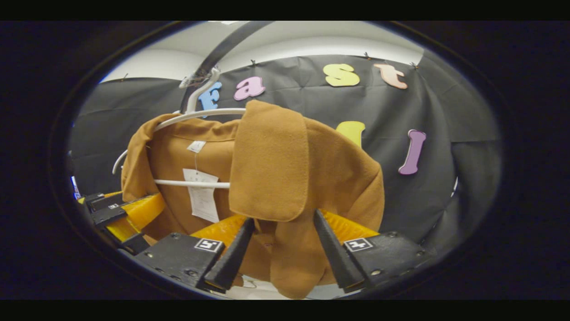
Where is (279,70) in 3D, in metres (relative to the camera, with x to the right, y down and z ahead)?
(-0.030, -0.620, 0.646)

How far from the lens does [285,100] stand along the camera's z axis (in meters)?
0.669

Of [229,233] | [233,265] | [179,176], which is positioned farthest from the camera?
[179,176]

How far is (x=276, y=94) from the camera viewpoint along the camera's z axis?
0.676 m

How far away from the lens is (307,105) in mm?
644

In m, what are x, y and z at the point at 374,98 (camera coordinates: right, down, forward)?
(0.462, -0.382, 0.510)

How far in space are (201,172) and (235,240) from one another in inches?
4.45

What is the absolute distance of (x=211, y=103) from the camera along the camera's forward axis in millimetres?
837

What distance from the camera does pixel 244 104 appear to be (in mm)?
752

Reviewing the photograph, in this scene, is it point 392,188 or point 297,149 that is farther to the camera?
point 392,188

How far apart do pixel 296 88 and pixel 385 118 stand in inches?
19.52

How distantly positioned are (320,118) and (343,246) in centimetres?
65.6

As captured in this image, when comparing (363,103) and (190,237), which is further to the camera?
(363,103)

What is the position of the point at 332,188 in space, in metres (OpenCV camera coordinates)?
(0.053, 0.034, 0.145)

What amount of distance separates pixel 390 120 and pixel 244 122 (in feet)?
2.366

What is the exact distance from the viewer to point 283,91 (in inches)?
26.03

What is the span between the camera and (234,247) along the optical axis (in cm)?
7.0

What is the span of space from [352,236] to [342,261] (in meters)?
0.035

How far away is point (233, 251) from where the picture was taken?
6.6 centimetres

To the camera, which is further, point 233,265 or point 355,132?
point 355,132

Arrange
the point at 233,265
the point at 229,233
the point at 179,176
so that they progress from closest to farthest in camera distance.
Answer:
1. the point at 233,265
2. the point at 229,233
3. the point at 179,176

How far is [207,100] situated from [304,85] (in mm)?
757

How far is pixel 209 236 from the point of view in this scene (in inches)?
3.12
